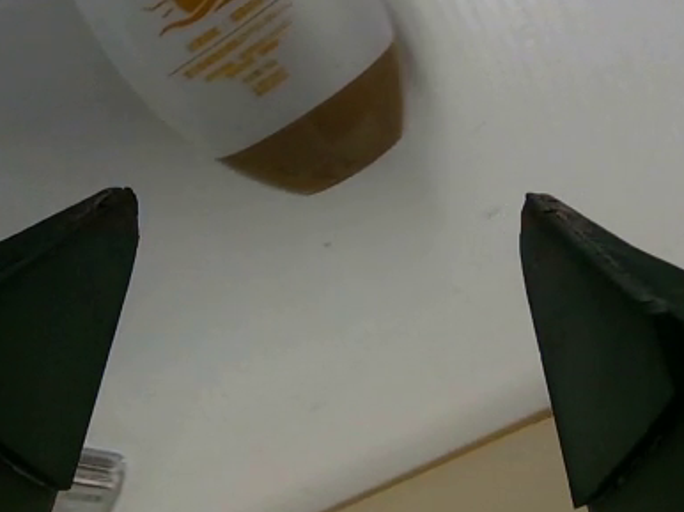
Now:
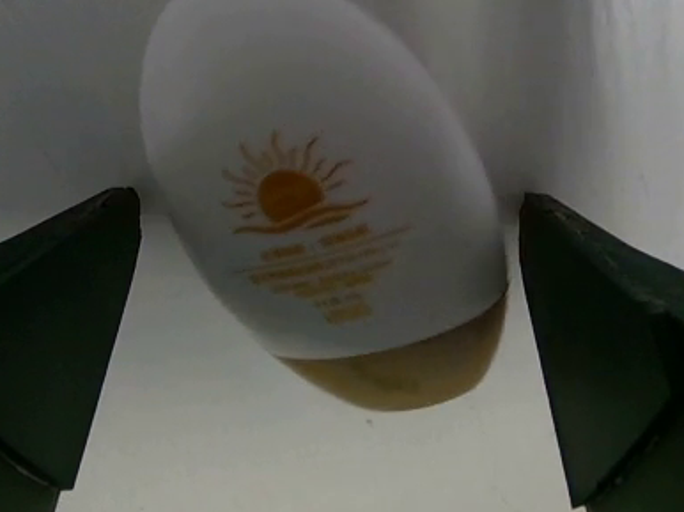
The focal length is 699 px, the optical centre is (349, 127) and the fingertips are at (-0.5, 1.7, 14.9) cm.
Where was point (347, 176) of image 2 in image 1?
out of view
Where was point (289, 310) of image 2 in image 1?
[223, 98]
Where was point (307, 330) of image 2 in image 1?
[241, 114]
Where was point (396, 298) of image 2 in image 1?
[304, 55]
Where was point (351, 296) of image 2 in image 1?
[268, 64]
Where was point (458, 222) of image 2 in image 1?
out of view
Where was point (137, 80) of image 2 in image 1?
out of view
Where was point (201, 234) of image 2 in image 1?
[132, 49]
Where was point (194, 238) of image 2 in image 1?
[126, 55]
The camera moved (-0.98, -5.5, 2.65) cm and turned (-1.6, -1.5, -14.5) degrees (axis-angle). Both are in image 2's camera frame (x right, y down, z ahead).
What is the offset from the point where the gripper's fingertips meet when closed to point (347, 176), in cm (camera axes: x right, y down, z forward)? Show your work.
Match in image 1: out of view, so can't triangulate
Depth by eye ≈ 12.3 cm
Right of the camera = (x - centre x) * depth / focal length = (347 - 349) * 12.3 / 699 = 0.0 cm
Down from the camera = (y - centre y) * depth / focal length = (176 - 127) * 12.3 / 699 = 0.9 cm
Offset = (right, down, depth) - fingertips = (0.0, 0.9, 12.3) - (-0.5, 1.7, 14.9) = (0.5, -0.8, -2.6) cm
Between the fingers? no
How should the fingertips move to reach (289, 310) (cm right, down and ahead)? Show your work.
Match in image 1: (223, 98)
Lens distortion: small
With the camera's turn undone = (223, 98) rotated by (1.6, 1.5, 14.5) degrees = (255, 50)
Disparity in y = 50 - 310 = -260 px
Pixels from centre = 50 - 127 = -77 px
Depth = (focal length * move down - pixels from centre * move ahead) / disparity = (699 * (-5.5) - (-77) * 2.65) / (-260) = (-3844.5 - (-204.05)) / (-260) = -3640.45 / (-260) = 14.0 cm
Right of the camera = (x - centre x) * depth / focal length = (289 - 349) * 14.0 / 699 = -1.2 cm
Down from the camera = (y - centre y) * depth / focal length = (310 - 127) * 14.0 / 699 = 3.7 cm
Offset = (right, down, depth) - fingertips = (-1.2, 3.7, 14.0) - (-0.5, 1.7, 14.9) = (-0.7, 2.0, -0.9) cm
Between the fingers? yes
